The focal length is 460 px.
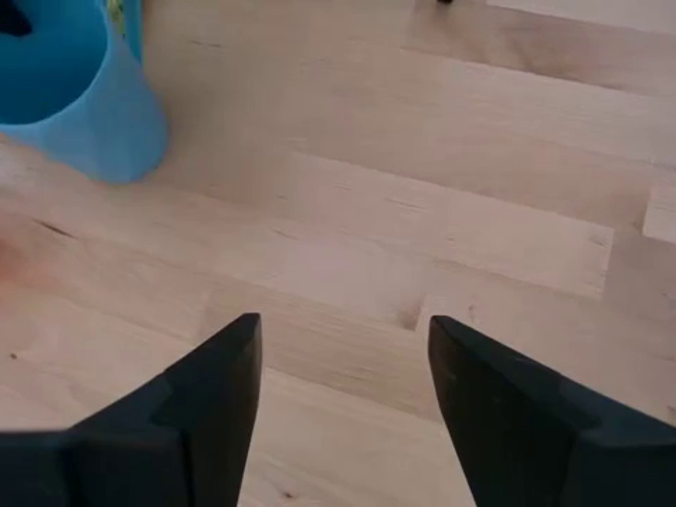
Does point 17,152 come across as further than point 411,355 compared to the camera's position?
Yes

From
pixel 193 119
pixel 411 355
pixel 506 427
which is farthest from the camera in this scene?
pixel 193 119

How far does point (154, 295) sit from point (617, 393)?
29.1 cm

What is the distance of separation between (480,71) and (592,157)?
9.3 cm

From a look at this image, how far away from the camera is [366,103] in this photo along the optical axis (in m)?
0.32

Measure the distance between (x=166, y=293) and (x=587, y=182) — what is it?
0.28 metres

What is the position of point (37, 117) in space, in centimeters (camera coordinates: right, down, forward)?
(-18.9, -8.5, 27.3)

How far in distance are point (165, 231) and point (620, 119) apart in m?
0.31

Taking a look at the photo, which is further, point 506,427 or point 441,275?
point 441,275

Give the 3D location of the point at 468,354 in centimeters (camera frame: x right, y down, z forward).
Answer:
(2.4, 1.9, 8.8)

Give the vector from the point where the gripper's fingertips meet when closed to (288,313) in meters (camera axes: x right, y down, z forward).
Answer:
(-0.036, 0.020, 0.183)

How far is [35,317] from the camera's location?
0.30 m

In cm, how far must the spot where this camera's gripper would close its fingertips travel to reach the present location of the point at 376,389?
18.3

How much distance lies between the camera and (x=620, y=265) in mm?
288

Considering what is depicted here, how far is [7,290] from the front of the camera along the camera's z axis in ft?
1.00

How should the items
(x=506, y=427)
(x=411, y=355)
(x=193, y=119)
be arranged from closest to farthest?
1. (x=506, y=427)
2. (x=411, y=355)
3. (x=193, y=119)

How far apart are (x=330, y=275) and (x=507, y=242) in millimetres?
114

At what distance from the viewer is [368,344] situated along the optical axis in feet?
0.94

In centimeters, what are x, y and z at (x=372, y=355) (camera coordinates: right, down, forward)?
(2.1, 6.3, 28.4)

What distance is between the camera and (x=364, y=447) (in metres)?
0.27

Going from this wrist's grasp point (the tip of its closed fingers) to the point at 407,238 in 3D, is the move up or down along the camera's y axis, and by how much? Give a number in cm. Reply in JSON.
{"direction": "up", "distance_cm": 2.8}

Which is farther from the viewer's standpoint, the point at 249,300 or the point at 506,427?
the point at 249,300

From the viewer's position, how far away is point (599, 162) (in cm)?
30.3

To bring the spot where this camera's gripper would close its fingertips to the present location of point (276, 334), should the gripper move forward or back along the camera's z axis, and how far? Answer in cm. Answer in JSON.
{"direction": "forward", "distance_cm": 18.0}

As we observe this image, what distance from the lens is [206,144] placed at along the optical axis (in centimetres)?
32.1

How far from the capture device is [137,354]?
29.1 centimetres

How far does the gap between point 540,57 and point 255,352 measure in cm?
31.7
